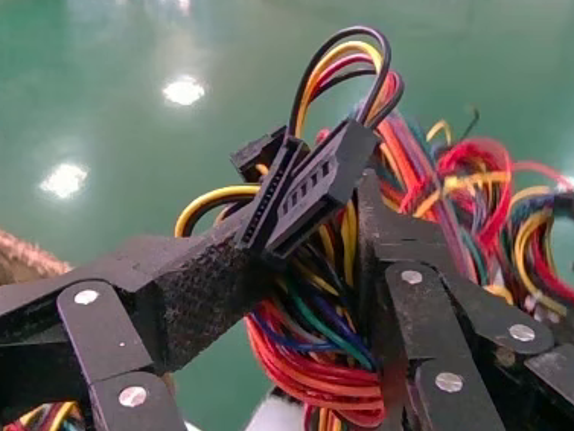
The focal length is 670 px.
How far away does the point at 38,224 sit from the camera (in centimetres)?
193.8

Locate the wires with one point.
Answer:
(299, 328)

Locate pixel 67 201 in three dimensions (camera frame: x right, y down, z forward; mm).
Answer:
(-669, -43, 2021)

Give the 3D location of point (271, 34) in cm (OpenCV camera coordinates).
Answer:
(-6.8, -80.8, 292.8)

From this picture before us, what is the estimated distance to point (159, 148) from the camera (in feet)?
7.333

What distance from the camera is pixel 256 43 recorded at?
285.5 cm

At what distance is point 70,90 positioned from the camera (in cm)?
251.6

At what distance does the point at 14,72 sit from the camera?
2614mm

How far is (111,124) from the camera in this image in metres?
2.349

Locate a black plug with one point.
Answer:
(306, 183)

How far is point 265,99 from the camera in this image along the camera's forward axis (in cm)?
249.6

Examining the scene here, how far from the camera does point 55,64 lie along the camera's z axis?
8.756 ft
